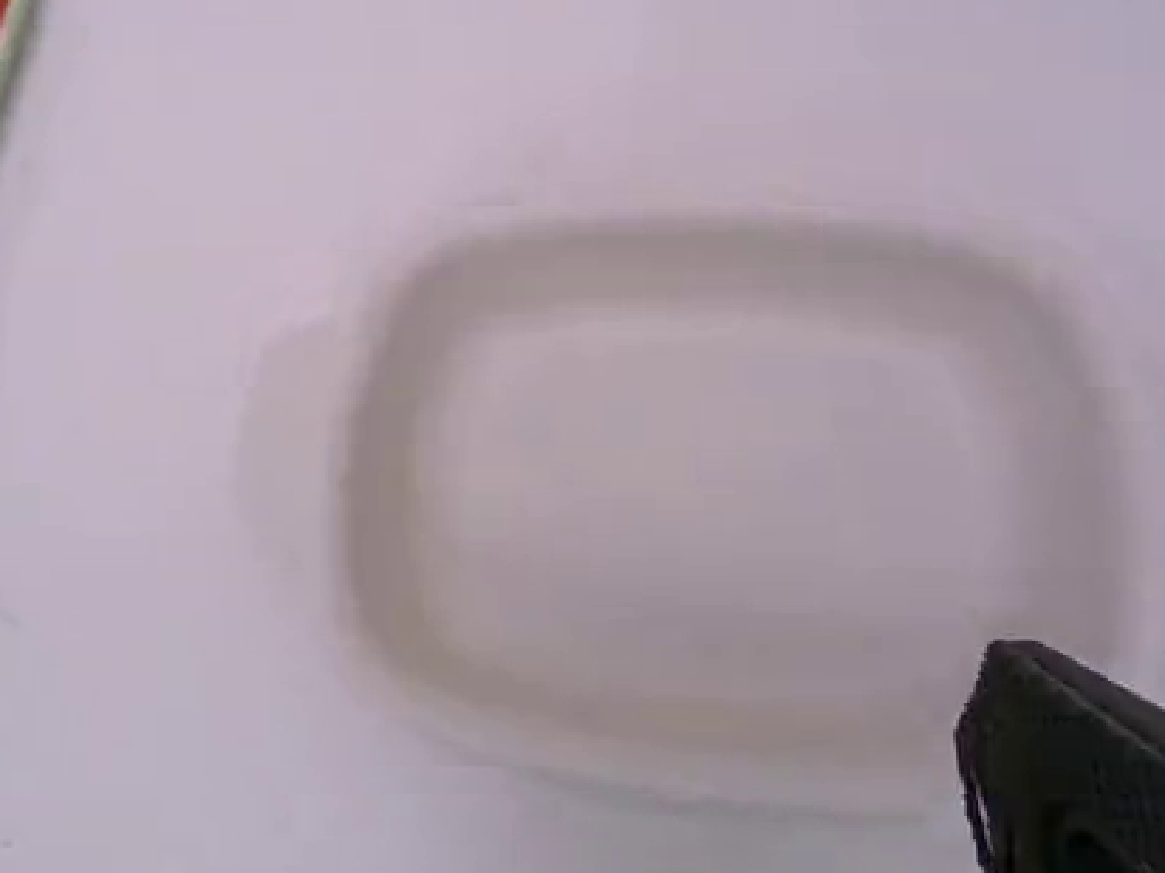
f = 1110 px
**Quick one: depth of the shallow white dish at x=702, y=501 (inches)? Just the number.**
11.9

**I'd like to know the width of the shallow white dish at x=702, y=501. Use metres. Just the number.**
0.185

